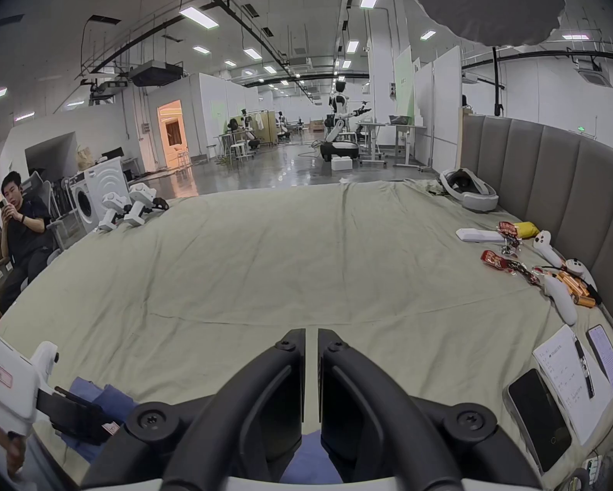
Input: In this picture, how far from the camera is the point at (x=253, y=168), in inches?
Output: Roughly 170.4 in from the viewpoint.
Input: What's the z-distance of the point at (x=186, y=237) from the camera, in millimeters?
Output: It's roughly 627 mm from the lens.
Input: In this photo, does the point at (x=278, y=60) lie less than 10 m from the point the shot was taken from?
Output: yep
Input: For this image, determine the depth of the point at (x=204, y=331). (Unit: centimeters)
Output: 32.1 cm.
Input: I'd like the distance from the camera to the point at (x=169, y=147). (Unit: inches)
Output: Around 238.9 in.
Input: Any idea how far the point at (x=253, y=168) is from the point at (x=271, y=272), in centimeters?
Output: Approximately 434.2 cm.
